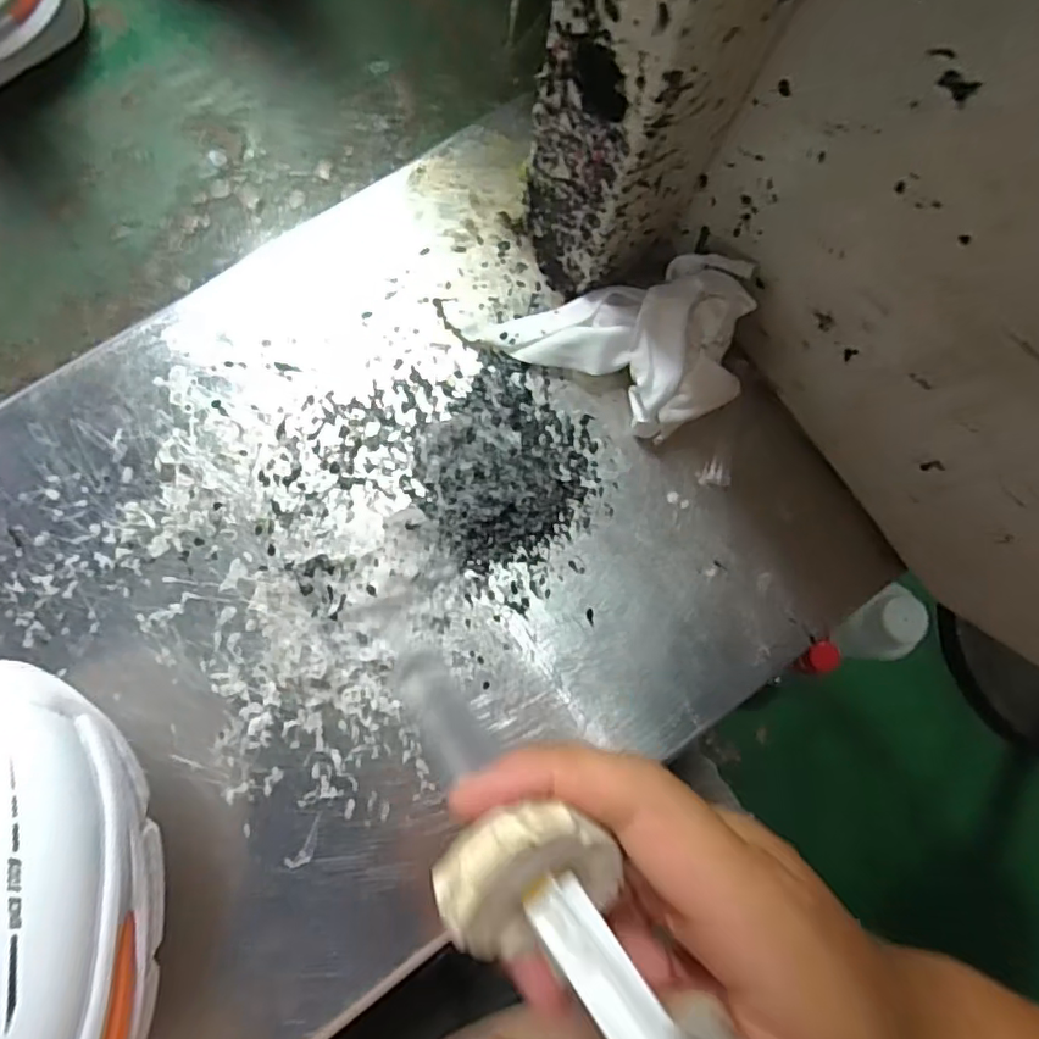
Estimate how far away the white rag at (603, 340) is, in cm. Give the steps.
Endpoints: (509, 355), (751, 263)
Real size ≈ 9.0 cm
Apparent size = sqrt((751 - 509)^2 + (355 - 263)^2) = 259 px
Focal length ≈ 720 px
Distance = focal length * real size / apparent size = 720 * 9.0 / 259 = 25.0 cm
